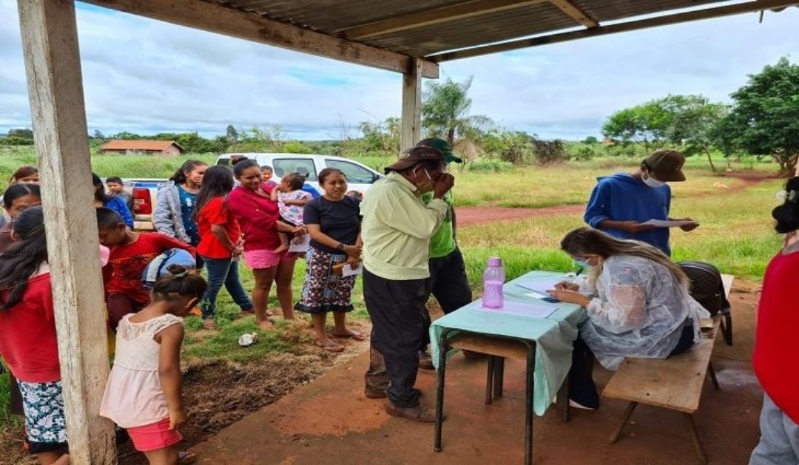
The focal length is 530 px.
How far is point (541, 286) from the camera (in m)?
3.605
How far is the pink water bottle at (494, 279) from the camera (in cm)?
309.0
